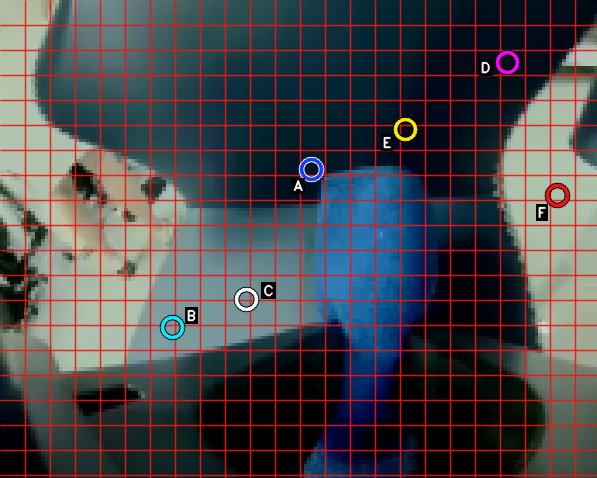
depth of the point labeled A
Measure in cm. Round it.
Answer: 19
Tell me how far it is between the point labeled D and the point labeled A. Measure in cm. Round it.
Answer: 15
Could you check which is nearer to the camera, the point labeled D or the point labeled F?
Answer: point labeled D
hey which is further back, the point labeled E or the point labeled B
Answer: point labeled B
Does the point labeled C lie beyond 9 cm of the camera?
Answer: Yes
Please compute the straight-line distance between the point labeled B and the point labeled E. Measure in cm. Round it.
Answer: 27
